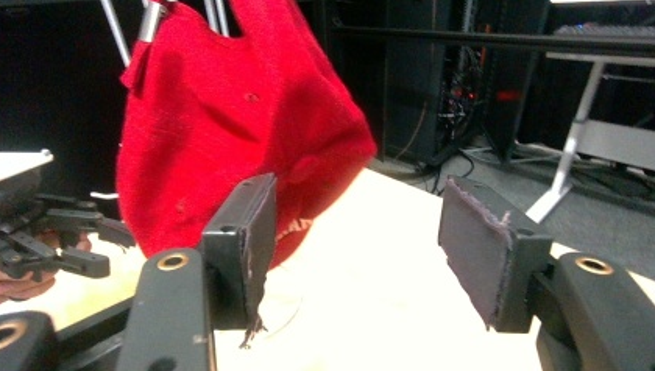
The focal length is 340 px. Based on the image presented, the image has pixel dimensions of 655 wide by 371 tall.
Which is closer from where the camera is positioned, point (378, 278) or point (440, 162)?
point (378, 278)

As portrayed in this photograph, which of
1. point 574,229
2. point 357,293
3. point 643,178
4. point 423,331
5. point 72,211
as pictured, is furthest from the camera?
point 643,178

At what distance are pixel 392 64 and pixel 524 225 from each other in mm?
1667

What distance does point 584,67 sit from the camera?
1693mm

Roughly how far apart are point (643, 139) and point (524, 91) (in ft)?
1.55

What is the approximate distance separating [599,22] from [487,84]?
0.69 metres

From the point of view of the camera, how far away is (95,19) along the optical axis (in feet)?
3.25

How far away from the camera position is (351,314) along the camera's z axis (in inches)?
16.52

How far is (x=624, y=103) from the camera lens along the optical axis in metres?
1.56

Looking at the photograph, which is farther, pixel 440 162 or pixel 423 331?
pixel 440 162

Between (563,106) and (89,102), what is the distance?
218.0 cm

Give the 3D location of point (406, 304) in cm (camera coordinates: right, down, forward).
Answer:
(9.9, 15.1, 42.8)

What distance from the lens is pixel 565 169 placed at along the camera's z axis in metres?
1.54

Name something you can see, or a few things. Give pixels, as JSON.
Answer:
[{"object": "red cap", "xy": [230, 116]}]

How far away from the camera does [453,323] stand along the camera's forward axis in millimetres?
401

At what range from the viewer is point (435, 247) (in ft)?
1.69

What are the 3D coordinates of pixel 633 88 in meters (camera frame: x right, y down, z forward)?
(1.373, -0.437, 1.520)

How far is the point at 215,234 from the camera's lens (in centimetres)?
6.8
